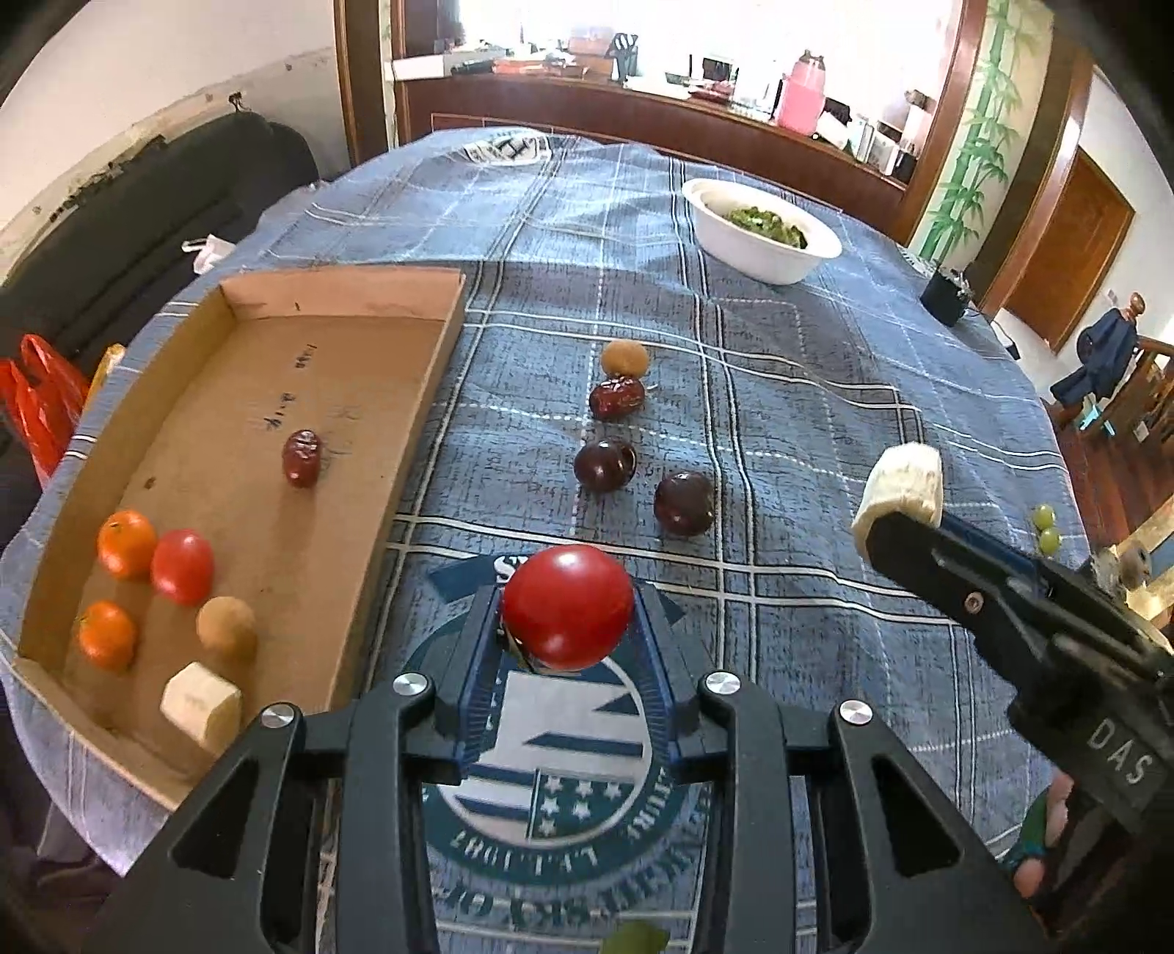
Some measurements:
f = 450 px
need distance the brown fruit at pixel (226, 621) to the cardboard tray at pixel (340, 352)
Answer in inches. Roughly is fine. Spell it out.
Seven inches.
Tell which is farther away: the brown fruit at pixel (226, 621) or the red tomato at pixel (569, 601).
The brown fruit.
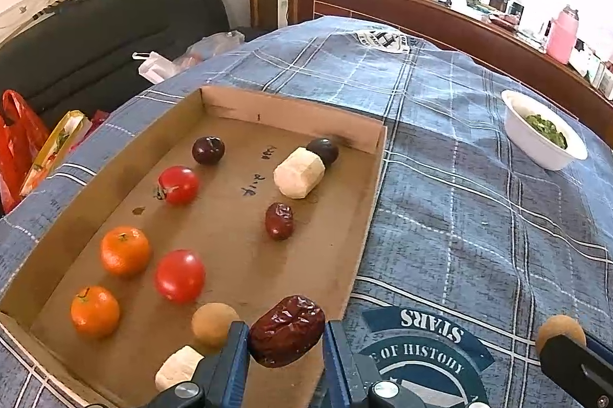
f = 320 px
need distance the red tomato at pixel (179, 272) to the wrinkled red date at pixel (290, 328)
Answer in inches. Roughly is fine. Spell it out.
Four inches.
Tell which is farther away: the red tomato at pixel (179, 272) or the shallow cardboard tray.
The shallow cardboard tray.
